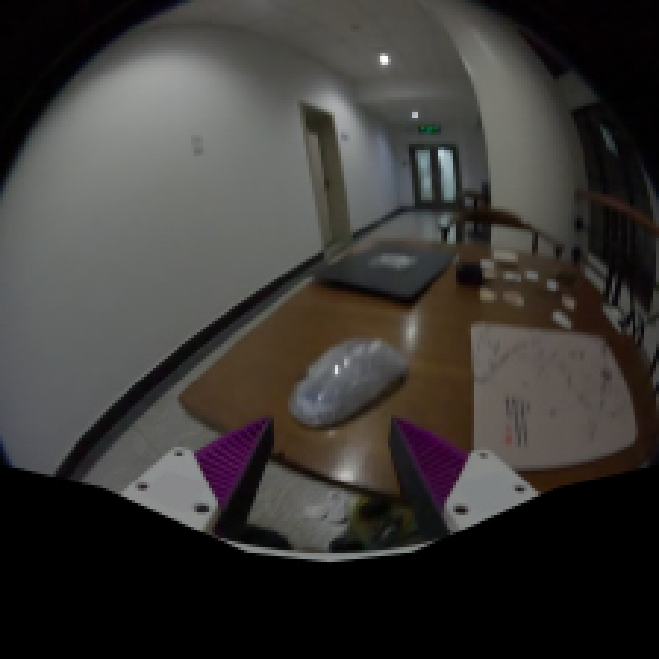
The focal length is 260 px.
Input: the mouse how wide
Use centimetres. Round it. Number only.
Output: 6
